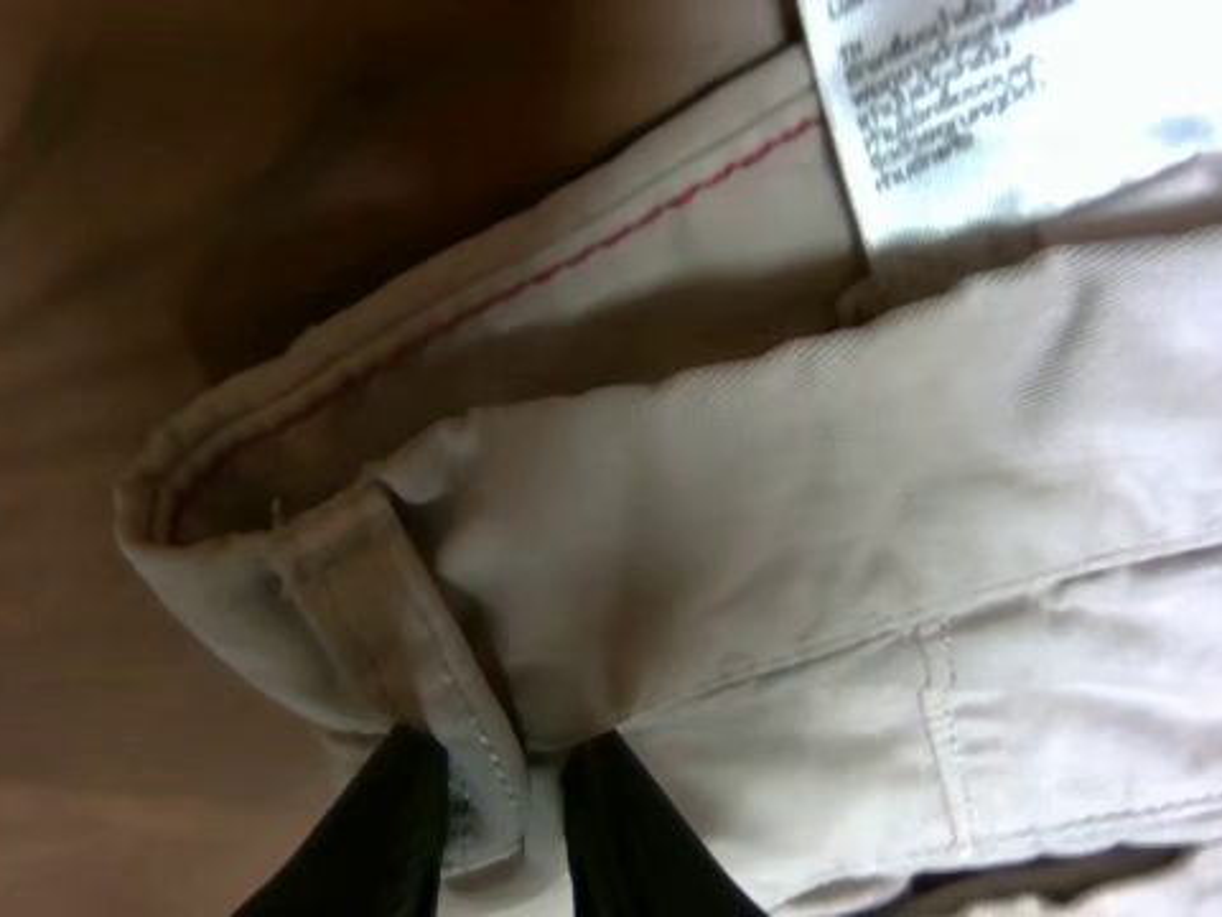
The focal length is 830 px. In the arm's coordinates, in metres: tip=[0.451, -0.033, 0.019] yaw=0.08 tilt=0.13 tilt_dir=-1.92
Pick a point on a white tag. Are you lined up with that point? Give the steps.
White tag: pixel (1009, 103)
Going straight down, the gripper lands at: (507, 716)
Error right in the picture ≈ 0.046 m
Error up in the picture ≈ 0.068 m
Picture right, in the arm's axes = (cos(yaw), sin(yaw)) = (cos(0.08), sin(0.08)) = (0.997, 0.080)
Picture up, in the arm's axes = (-sin(yaw), cos(yaw)) = (-0.080, 0.997)
Move = error right × picture right + error up × picture up = 0.046 × (0.997, 0.080) + 0.068 × (-0.080, 0.997) = (0.040, 0.071) m
Target = tip + move = (0.451, -0.033) + (0.040, 0.071) = (0.491, 0.038) m
Length of the move = √(0.040² + 0.071²) = 0.081 m
Lined up (within 0.02 m)? 0.081 ≥ 0.02, so no
